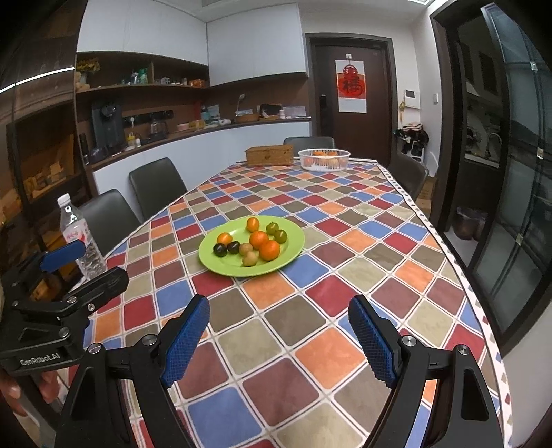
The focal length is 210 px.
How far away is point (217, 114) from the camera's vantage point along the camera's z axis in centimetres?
218.3

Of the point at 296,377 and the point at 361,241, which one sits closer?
the point at 296,377

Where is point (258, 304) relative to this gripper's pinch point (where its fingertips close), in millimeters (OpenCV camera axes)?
(-33, 66, 187)

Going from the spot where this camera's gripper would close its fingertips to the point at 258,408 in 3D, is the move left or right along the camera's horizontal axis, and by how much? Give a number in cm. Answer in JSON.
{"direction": "left", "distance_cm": 2.4}

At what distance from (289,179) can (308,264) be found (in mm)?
548

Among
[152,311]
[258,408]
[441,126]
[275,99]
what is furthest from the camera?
[275,99]

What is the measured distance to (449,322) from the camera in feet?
0.758

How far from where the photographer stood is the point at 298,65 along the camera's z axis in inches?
59.91

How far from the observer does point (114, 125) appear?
104.4 centimetres

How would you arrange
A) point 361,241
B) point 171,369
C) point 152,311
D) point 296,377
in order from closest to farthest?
point 171,369, point 296,377, point 152,311, point 361,241

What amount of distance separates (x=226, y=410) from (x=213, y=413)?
1.6 centimetres

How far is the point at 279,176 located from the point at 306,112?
156.5 centimetres

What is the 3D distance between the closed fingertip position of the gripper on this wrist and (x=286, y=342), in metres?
0.161

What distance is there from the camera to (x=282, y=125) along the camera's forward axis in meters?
1.914

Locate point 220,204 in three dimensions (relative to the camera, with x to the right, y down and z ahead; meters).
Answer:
(-0.195, -0.108, 0.682)

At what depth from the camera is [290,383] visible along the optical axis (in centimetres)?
20.4

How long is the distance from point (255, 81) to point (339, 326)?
241.2cm

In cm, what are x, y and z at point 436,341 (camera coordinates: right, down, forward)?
(22.1, 14.7, 21.2)

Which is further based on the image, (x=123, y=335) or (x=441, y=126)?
(x=441, y=126)

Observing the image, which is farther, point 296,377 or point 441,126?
point 441,126

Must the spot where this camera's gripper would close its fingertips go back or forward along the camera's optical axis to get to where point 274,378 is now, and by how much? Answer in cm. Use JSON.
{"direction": "forward", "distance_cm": 8.1}

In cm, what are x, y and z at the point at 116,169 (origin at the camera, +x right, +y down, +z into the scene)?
(-90.0, -37.7, 87.9)

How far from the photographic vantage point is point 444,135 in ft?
4.192

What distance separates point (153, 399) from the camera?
1.77 inches

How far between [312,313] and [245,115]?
228.7cm

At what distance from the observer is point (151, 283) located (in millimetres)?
367

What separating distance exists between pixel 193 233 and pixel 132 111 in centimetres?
159.6
